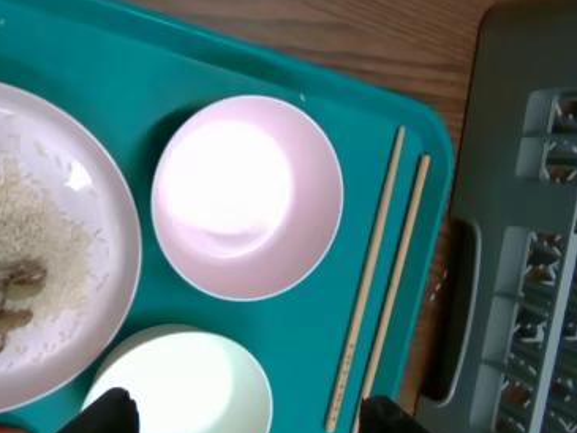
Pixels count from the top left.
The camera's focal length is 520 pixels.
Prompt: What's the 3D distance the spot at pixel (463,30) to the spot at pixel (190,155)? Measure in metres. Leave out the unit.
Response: 0.239

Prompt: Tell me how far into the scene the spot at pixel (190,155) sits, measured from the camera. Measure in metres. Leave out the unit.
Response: 0.317

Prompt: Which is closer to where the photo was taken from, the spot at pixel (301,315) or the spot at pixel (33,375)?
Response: spot at pixel (33,375)

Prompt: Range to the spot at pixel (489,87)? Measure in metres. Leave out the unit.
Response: 0.400

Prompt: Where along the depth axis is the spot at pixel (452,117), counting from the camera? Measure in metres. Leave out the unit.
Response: 0.414

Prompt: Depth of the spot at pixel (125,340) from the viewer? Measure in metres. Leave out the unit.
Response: 0.310

